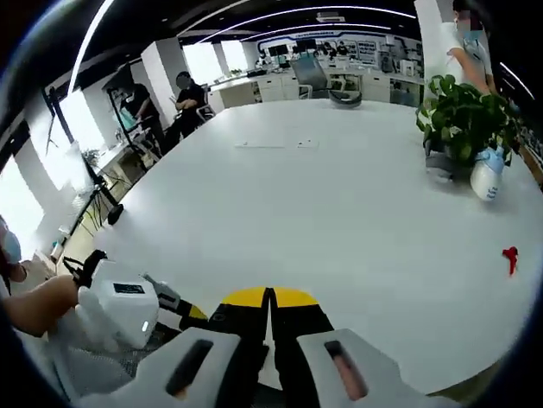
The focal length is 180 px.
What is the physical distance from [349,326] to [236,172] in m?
0.464

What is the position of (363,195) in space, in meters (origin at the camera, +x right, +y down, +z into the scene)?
(0.196, -0.017, 0.352)

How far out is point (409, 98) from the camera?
1955mm

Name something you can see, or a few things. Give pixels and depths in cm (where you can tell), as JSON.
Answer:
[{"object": "white table", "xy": [341, 213], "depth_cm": 33.5}, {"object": "white bottle", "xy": [487, 178]}, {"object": "potted green plant", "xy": [461, 117]}]

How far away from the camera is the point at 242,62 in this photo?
4848 millimetres

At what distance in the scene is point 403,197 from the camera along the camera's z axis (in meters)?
0.321

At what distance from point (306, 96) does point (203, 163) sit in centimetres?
174.3

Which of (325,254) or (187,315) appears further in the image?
(325,254)

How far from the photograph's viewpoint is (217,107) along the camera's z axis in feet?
9.686

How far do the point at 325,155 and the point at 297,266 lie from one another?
33.1 centimetres

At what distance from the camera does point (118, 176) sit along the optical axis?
2.222 m

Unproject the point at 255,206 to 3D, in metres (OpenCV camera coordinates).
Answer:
(-0.034, 0.005, 0.400)

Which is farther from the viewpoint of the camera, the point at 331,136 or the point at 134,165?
the point at 134,165

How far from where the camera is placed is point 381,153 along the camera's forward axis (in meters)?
0.441

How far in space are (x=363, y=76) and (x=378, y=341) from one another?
282.3 cm

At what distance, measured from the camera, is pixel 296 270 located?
10.84 inches

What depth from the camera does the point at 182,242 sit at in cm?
36.8

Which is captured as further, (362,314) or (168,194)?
(168,194)
